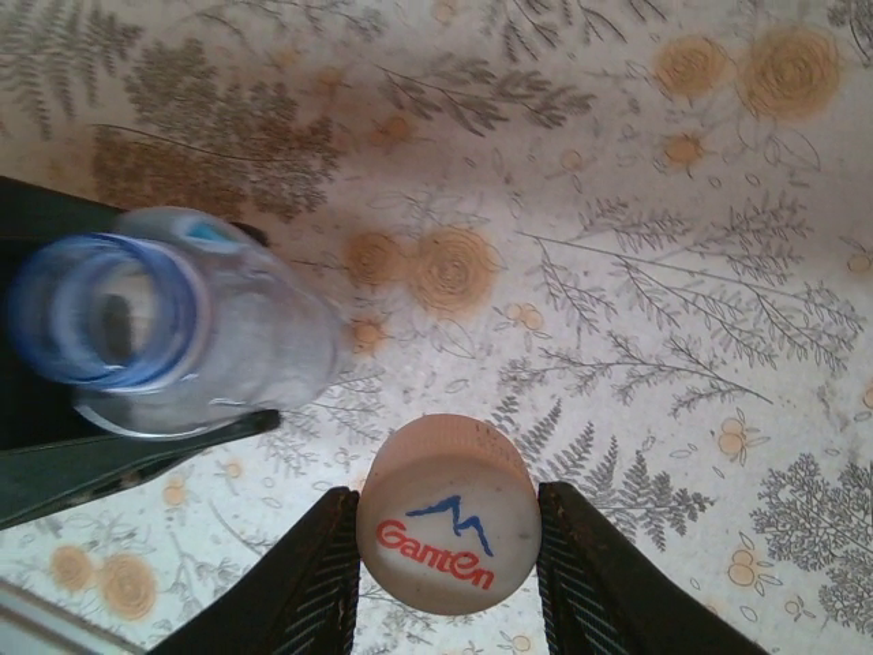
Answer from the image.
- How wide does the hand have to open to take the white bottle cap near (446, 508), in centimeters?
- 3.0 centimeters.
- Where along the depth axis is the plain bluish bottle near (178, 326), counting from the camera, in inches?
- 4.0 inches.
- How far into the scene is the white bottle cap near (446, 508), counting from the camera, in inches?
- 3.3 inches.
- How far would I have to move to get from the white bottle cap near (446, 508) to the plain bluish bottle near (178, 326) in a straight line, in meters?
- 0.062 meters.
